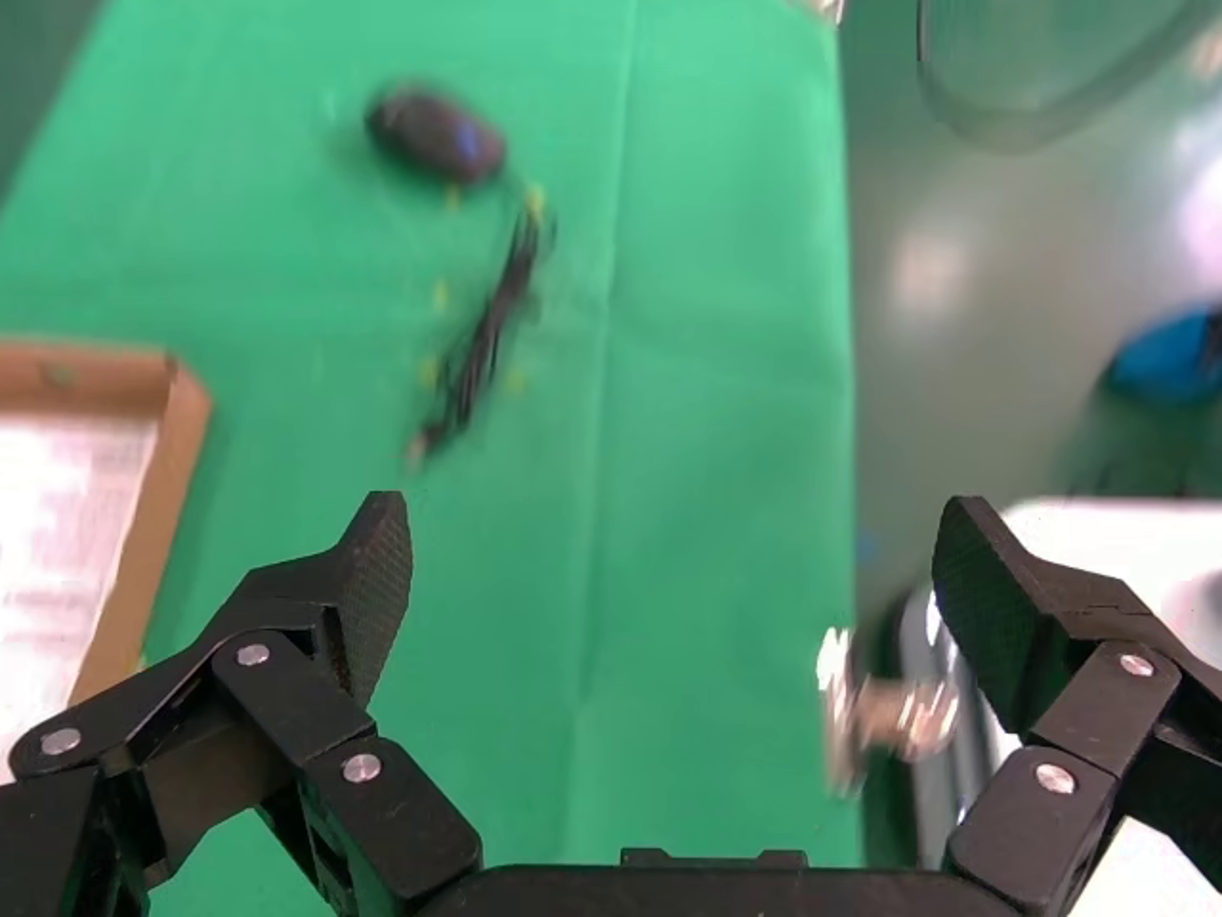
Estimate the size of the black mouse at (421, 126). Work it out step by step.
True span ≈ 10.6 cm
Edge pixels: (375, 103), (503, 167)
Apparent span = sqrt((503 - 375)^2 + (167 - 103)^2) = 143 px
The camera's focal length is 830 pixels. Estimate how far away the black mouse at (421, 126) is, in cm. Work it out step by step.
Distance from the camera = focal length * true span / apparent span = 830 * 10.6 / 143 = 61.5 cm
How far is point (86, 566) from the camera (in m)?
0.47
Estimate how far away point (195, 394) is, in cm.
50.2
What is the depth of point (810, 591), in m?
0.49
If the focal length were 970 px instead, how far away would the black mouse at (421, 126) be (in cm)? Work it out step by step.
Distance from the camera = focal length * true span / apparent span = 970 * 10.6 / 143 = 71.9 cm
